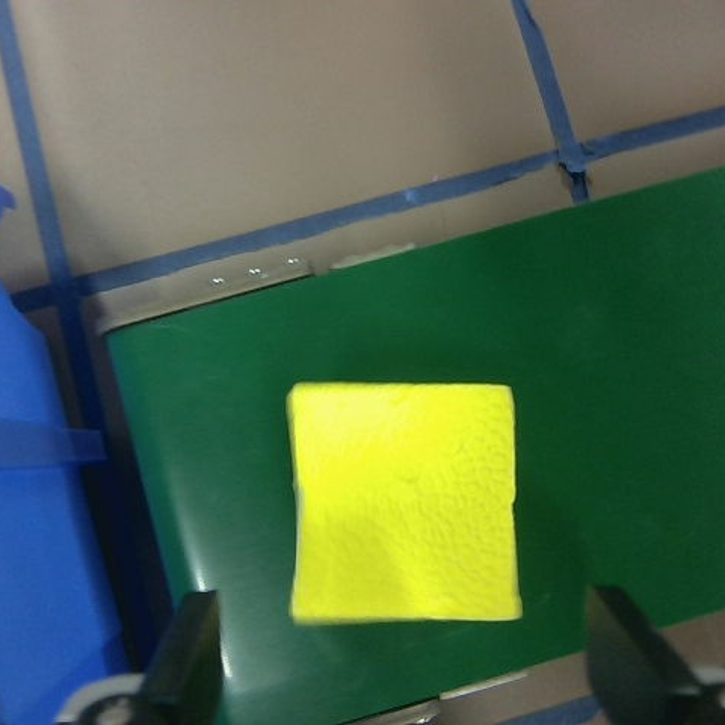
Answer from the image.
[request] How wide is the yellow block from the gripper's point of view?
[reply] 7.0 cm, roughly.
[request] From this vantage point, how far off is the yellow block?
[reply] I'd say 22.0 cm.
